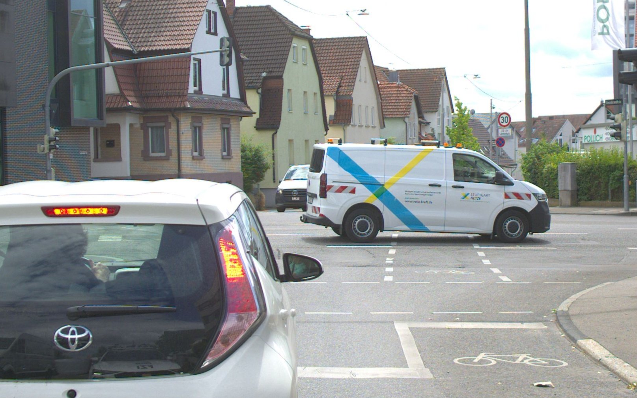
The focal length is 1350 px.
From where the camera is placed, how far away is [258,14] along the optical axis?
3133 inches

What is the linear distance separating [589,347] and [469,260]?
1145 cm

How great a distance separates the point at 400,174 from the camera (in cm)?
2687

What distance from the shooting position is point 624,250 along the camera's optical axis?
2631 cm

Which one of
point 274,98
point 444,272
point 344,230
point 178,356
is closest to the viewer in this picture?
point 178,356

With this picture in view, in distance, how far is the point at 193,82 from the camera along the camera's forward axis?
2445 inches

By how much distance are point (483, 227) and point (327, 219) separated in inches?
125

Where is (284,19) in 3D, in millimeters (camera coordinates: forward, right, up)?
(78659, -2000, 10410)

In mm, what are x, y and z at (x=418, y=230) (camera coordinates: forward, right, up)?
(26923, 1989, -620)

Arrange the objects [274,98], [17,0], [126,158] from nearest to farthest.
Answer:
[17,0] → [126,158] → [274,98]

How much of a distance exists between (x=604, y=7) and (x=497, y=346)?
44.4 meters

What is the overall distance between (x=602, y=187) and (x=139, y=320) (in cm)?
4401

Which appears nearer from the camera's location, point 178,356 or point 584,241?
point 178,356

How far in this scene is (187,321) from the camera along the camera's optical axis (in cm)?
489

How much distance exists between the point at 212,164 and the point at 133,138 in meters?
4.57

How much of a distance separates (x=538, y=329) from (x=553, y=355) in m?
1.80

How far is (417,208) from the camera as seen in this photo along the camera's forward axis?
26892 millimetres

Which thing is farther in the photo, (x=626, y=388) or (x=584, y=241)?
(x=584, y=241)

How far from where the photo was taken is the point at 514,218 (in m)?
27.1

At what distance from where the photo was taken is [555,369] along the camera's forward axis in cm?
1058

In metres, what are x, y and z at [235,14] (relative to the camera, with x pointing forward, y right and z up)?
(66.90, -4.11, 9.05)

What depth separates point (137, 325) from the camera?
189 inches

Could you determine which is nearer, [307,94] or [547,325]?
[547,325]
